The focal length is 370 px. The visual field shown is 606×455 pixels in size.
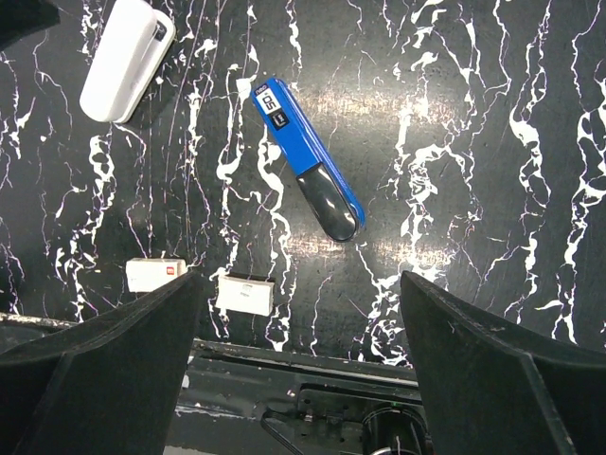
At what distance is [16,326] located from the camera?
0.418 m

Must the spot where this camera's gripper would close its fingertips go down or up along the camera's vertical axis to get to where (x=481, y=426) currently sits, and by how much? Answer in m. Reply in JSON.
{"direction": "down", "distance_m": 0.023}

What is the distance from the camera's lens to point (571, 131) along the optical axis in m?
0.308

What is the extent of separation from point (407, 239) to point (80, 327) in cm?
29.6

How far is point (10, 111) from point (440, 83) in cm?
40.9

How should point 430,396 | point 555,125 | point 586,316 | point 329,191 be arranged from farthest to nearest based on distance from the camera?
point 586,316, point 555,125, point 329,191, point 430,396

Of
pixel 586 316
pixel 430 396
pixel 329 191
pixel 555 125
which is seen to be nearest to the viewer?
pixel 430 396

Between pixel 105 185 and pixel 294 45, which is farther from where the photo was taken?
pixel 105 185

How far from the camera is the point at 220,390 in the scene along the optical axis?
0.405m

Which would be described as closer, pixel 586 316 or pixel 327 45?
pixel 327 45

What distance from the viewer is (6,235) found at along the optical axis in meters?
0.393

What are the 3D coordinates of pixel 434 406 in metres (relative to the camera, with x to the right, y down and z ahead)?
(0.039, 0.052, 0.110)

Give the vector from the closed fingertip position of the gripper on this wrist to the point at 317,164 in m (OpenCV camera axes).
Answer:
(0.012, -0.071, 0.139)

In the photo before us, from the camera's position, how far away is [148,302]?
107 millimetres

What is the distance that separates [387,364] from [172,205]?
26.6cm

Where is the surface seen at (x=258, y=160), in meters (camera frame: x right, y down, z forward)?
(-0.042, -0.065, 0.344)

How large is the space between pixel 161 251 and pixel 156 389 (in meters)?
0.291

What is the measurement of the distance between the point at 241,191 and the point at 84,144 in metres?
0.164

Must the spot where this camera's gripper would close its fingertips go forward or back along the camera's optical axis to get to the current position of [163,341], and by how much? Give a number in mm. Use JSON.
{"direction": "back", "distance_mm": 41}

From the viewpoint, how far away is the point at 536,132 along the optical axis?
0.311 meters

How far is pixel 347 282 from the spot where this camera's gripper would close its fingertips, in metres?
0.216

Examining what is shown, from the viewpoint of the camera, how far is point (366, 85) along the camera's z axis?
12.59 inches

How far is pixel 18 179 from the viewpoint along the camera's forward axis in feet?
1.239

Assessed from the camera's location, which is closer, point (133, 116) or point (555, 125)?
point (555, 125)

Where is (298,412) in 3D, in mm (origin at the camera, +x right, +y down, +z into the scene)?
(-5, 194, 395)

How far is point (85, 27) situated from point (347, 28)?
0.239m

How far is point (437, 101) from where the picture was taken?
316 millimetres
